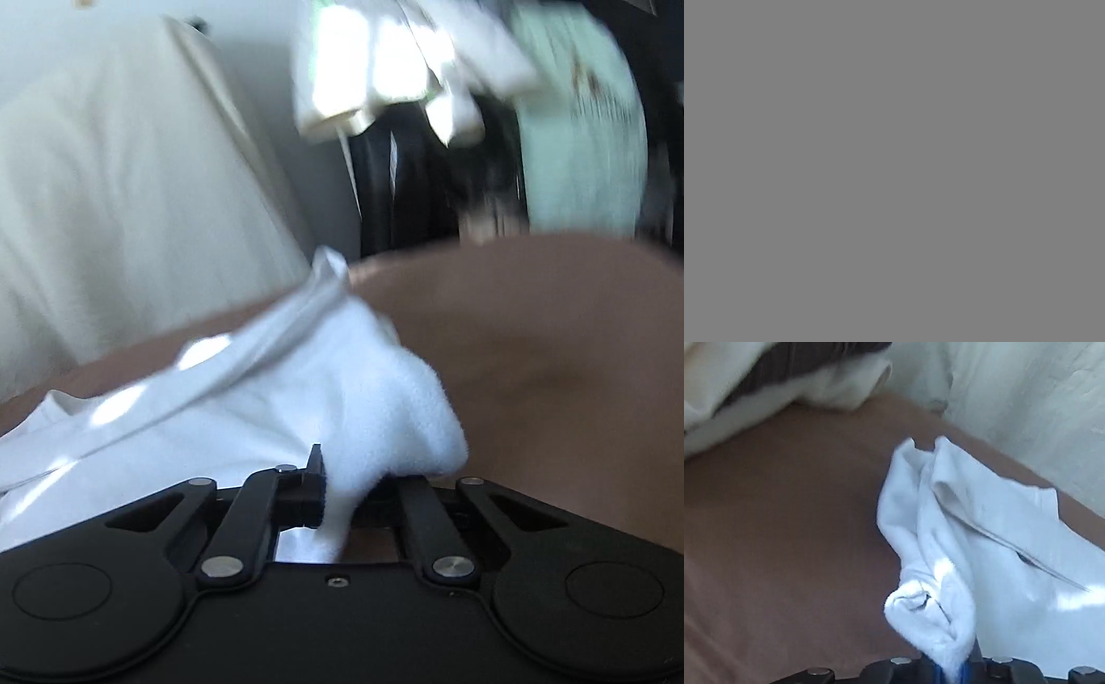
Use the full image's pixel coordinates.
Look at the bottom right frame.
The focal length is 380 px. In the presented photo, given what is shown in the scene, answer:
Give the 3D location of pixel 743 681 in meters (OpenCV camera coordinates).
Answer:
(-0.070, 0.072, 0.148)

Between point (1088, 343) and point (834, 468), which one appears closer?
point (834, 468)

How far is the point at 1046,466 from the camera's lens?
66.0 cm

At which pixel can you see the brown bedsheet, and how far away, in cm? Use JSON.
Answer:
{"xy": [714, 556], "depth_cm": 19.3}

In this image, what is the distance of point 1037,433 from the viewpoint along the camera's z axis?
0.647 metres

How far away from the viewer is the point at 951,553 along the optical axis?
0.170 meters

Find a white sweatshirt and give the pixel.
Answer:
[1024, 566]

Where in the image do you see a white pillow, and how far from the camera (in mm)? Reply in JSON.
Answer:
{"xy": [1045, 343], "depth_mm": 575}

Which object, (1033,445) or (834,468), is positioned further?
(1033,445)

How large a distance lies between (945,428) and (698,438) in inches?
12.64

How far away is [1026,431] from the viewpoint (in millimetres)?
649

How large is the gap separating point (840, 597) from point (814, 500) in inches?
3.27

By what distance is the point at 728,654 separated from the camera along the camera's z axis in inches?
6.09

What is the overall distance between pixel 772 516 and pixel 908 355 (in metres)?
0.518

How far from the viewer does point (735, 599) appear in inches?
7.04

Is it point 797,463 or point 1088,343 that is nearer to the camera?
point 797,463

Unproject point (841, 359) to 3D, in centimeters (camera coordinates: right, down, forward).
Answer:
(-5.6, -15.3, 35.4)

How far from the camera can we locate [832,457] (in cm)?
31.4

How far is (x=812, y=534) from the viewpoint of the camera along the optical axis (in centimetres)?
23.8

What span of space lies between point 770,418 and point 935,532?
218 mm
